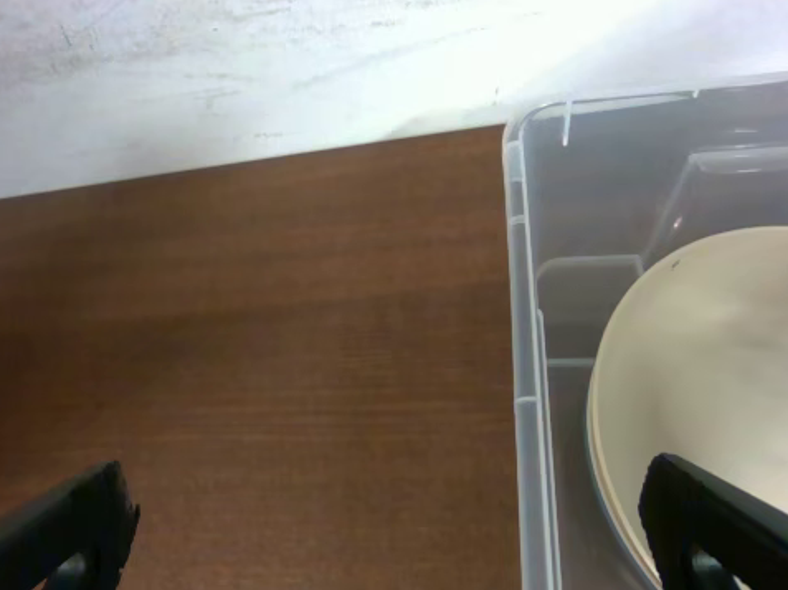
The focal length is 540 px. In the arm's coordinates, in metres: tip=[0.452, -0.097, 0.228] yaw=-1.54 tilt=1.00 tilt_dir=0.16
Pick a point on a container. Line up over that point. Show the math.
Container: pixel (646, 171)
Spot straight below the gripper: (472, 569)
Gap right in the image ≈ 0.112 m
Gap up in the image ≈ 0.184 m
Image right, in the arm's axes = (cos(yaw), sin(yaw)) = (cos(-1.54), sin(-1.54)) = (0.031, -1.000)
Image up, in the arm's axes = (-sin(yaw), cos(yaw)) = (1.000, 0.031)
Move = gap right × image right + gap up × image up = 0.112 × (0.031, -1.000) + 0.184 × (1.000, 0.031) = (0.187, -0.106) m
New position = tip + move = (0.452, -0.097) + (0.187, -0.106) = (0.639, -0.203) m
Length of the move = √(0.187² + (-0.106)²) = 0.215 m
Lined up before the move (within 0.02 m)? 0.215 ≥ 0.02, so no
